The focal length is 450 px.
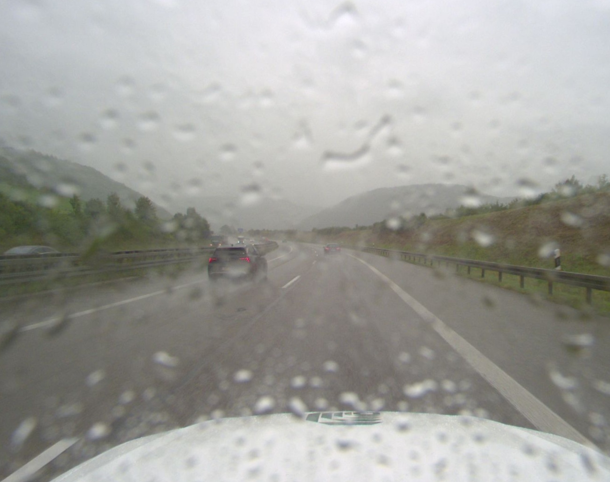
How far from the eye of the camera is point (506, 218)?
38061 millimetres

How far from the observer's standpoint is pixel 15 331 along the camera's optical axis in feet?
29.1

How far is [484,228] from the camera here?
3967 cm

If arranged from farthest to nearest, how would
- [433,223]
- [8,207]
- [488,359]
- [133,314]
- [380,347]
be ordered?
[433,223] > [8,207] > [133,314] > [380,347] > [488,359]

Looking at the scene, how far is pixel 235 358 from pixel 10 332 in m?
5.14

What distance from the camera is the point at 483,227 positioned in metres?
40.0

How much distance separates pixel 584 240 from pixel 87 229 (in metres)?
63.3

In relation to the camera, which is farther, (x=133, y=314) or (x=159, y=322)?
(x=133, y=314)

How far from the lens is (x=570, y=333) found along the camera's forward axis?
6976 mm

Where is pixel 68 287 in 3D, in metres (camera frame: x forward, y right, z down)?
(17.47, -8.66, 1.70)

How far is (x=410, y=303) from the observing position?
1121 cm

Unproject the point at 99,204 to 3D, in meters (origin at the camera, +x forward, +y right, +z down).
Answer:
(72.65, -31.49, -5.61)

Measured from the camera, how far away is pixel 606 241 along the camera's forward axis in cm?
1889

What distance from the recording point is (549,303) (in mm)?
10316

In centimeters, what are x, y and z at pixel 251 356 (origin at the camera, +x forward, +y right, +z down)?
(632, -72, 157)

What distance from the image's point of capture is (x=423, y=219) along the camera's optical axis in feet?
236

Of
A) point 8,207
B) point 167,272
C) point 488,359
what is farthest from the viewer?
point 8,207

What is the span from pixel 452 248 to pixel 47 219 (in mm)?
47907

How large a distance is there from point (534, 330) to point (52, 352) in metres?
7.61

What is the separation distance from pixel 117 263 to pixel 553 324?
19555 millimetres

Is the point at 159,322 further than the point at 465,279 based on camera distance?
No

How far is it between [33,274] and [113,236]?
59499 millimetres

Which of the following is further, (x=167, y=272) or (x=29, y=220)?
(x=29, y=220)
